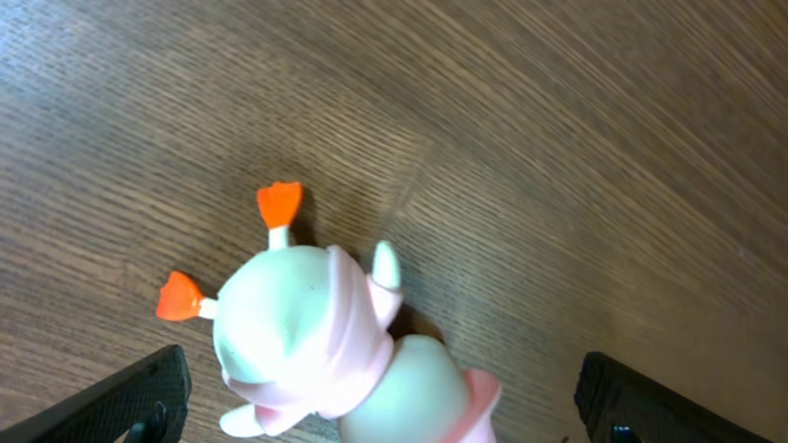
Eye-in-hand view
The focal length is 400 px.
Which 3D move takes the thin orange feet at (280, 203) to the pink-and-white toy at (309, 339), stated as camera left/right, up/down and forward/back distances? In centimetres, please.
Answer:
right 1.6 / down 3.9 / back 2.8
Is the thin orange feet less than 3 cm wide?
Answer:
Yes.
